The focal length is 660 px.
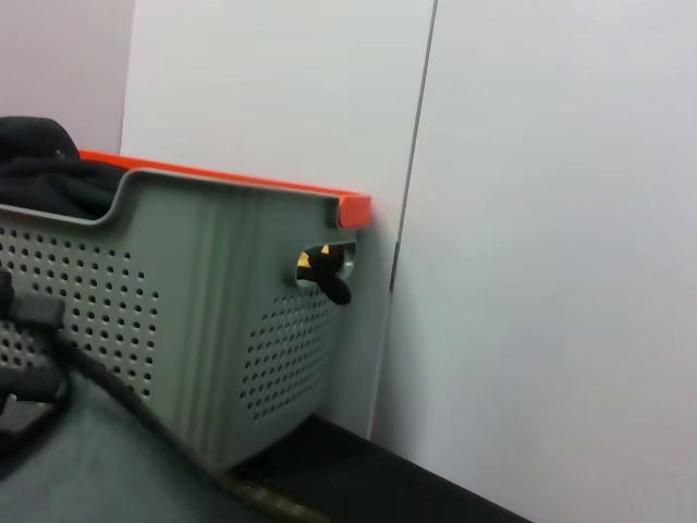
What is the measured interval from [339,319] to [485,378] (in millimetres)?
136

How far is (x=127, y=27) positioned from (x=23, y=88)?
147 millimetres

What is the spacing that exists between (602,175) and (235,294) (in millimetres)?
279

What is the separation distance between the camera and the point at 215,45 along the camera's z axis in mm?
720

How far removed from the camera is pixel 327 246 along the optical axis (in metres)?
0.54

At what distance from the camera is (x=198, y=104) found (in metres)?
0.73

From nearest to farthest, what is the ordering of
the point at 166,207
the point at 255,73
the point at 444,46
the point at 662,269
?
the point at 166,207
the point at 662,269
the point at 444,46
the point at 255,73

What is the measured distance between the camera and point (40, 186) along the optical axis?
0.42m

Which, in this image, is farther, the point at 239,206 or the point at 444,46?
the point at 444,46

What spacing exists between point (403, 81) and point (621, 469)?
0.36 meters

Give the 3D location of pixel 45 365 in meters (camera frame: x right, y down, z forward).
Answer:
(-0.199, 0.065, 0.427)

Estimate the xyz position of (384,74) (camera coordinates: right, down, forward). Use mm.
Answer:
(26, -171, 594)

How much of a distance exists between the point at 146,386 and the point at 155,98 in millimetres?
465

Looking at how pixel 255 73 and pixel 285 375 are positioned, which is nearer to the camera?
pixel 285 375

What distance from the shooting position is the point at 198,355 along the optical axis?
1.315 ft

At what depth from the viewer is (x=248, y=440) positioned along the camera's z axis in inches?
17.83

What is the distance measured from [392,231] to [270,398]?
196 mm

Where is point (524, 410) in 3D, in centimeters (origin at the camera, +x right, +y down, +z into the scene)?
(13.3, 11.5, 52.5)

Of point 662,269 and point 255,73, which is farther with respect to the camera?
point 255,73

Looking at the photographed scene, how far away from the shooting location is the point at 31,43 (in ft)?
2.33

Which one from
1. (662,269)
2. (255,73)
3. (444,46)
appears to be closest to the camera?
(662,269)

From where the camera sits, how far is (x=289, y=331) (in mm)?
472

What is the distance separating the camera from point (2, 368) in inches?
16.79
